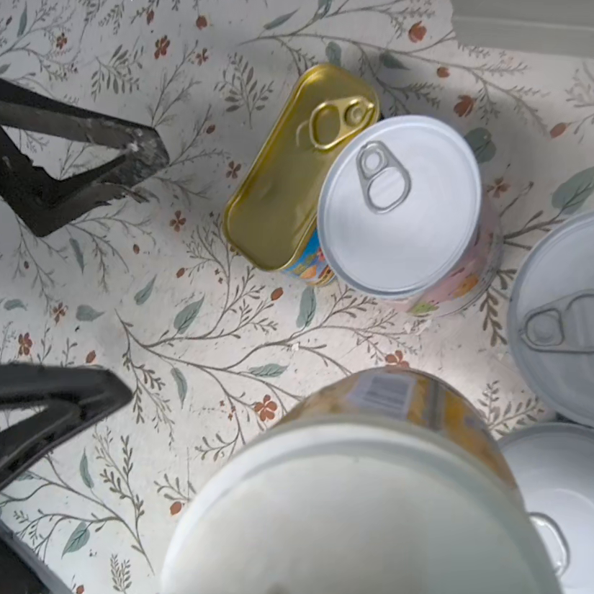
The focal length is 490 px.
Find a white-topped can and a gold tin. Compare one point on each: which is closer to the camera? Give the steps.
White-topped can: pixel (408, 225), depth ≈ 20.7 cm
Gold tin: pixel (332, 108), depth ≈ 24.4 cm
Comparison: 20.7 < 24.4
Closer: white-topped can
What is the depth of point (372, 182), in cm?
21.6
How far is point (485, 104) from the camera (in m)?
0.26
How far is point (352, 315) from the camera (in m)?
0.28
